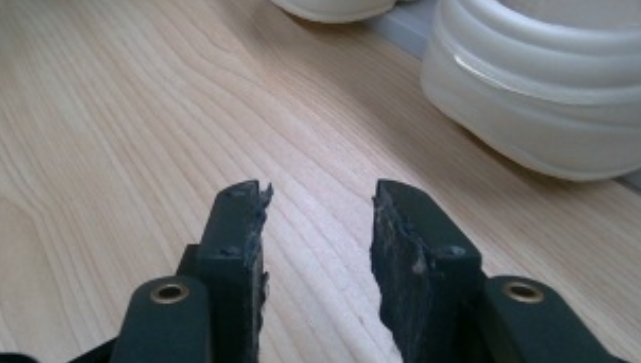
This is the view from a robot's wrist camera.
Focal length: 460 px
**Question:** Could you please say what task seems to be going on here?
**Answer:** Perhaps getting ready to pick up a pale, ridged object

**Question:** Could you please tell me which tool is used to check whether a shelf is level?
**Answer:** A spirit level

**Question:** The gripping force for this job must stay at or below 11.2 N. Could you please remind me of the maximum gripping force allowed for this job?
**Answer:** The maximum gripping force allowed is 11.2 N.

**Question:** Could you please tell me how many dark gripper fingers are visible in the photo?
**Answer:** Two fingers

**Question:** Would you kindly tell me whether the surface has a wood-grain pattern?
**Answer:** Yes, it does

**Question:** So how much further back is the surface at (535,198) than the spot at (578,79), then? Use centimetres. A rough figure will do. Just the number.
**Answer:** 4

